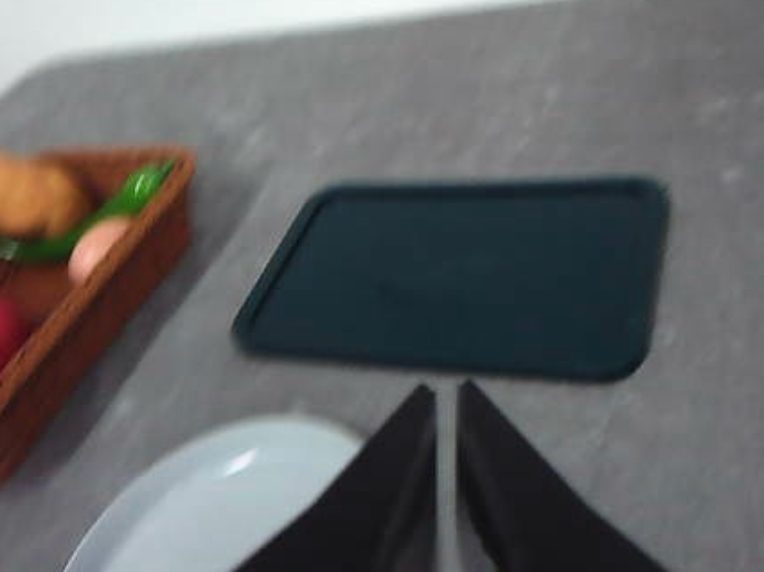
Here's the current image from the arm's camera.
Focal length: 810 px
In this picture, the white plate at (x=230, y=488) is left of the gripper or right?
left

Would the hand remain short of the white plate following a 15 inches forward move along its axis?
Nope.

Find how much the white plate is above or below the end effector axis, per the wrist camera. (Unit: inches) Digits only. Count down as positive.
+8.8

